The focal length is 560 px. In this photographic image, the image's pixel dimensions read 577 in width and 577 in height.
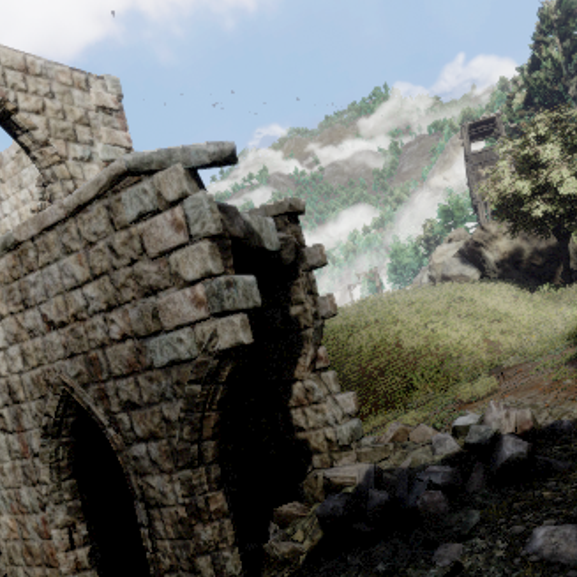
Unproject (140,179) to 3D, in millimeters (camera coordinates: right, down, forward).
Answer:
(-1643, -1185, 6616)

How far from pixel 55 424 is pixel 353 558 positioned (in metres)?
4.47

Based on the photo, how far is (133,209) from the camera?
6662 millimetres

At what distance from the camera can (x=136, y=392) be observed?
686cm

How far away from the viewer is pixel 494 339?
14.9 metres

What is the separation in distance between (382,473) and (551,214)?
19486mm

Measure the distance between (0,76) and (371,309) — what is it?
1139 centimetres

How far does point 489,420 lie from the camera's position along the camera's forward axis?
767 centimetres

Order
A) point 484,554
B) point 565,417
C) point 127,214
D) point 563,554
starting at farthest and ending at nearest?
point 565,417
point 127,214
point 484,554
point 563,554

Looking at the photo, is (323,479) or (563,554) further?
(323,479)

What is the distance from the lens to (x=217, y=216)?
6.12 meters

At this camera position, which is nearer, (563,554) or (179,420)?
(563,554)

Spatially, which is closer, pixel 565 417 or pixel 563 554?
pixel 563 554

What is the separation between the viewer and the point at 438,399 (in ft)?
40.5

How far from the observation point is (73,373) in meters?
7.57

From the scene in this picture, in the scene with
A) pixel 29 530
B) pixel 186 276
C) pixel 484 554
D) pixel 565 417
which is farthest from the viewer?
pixel 29 530

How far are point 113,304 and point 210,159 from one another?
224 cm

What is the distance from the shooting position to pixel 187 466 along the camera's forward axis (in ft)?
20.9

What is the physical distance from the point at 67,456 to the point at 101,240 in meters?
3.23

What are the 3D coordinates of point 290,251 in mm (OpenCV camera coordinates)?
(46, -538, 8973)

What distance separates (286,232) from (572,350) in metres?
6.60

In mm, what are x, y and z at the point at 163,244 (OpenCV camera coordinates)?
(-1363, -450, 6395)

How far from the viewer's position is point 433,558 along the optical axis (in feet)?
18.5
